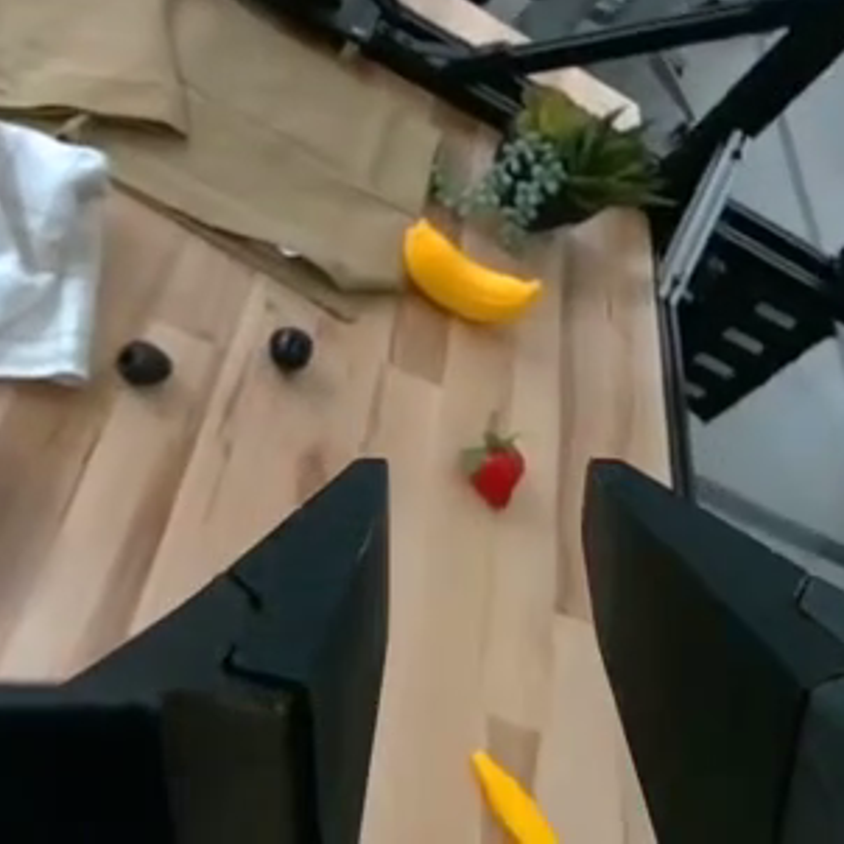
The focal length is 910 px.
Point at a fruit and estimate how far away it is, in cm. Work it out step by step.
Location: (473, 289)
Endpoints: (404, 248), (522, 312)
Size in pixels = sqrt((522 - 404)**2 + (312 - 248)**2) = 134 px
True size ~ 9.2 cm
Depth = focal length * true size / size in pixels = 910 * 9.2 / 134 = 62.5 cm
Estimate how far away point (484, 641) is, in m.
0.486
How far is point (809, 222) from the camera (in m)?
3.242
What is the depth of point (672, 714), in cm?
8.0
